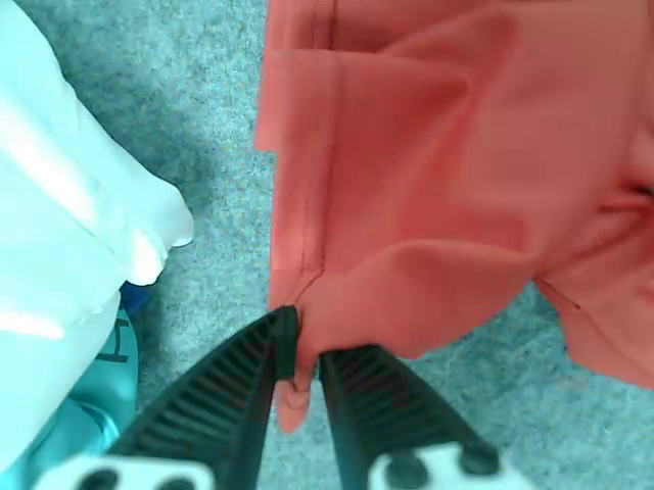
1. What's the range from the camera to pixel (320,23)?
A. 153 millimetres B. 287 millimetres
A
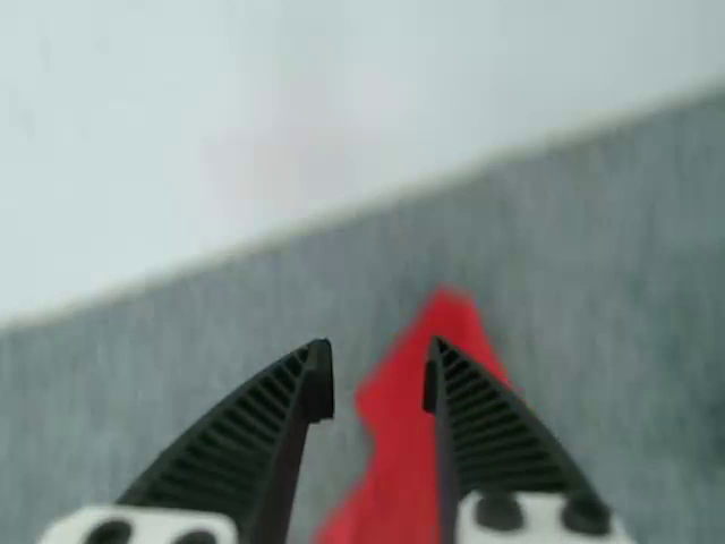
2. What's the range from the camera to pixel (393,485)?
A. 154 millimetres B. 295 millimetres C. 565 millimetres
B
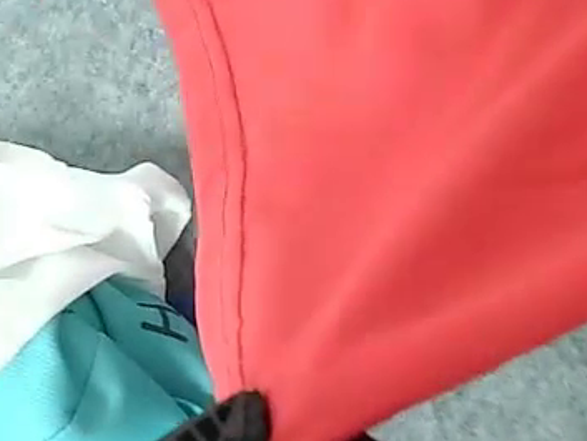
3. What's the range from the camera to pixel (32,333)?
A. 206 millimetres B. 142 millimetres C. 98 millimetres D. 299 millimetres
A
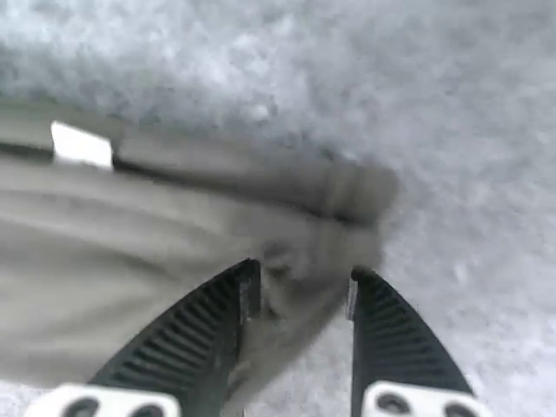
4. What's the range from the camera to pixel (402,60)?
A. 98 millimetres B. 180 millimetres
A
